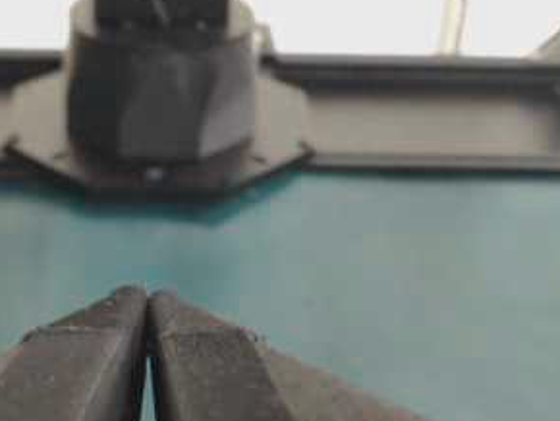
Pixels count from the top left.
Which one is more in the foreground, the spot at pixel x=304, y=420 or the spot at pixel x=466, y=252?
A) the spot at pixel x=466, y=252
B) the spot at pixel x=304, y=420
B) the spot at pixel x=304, y=420
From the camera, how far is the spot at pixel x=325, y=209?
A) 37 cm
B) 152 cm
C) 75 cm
C) 75 cm
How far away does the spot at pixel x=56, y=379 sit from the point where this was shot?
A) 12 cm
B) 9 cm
B) 9 cm
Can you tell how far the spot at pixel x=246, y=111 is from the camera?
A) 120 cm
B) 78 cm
B) 78 cm
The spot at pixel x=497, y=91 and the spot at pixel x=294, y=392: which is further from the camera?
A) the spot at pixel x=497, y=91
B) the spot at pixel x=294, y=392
A) the spot at pixel x=497, y=91
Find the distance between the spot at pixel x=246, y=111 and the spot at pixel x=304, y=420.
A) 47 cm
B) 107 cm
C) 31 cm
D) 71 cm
D) 71 cm
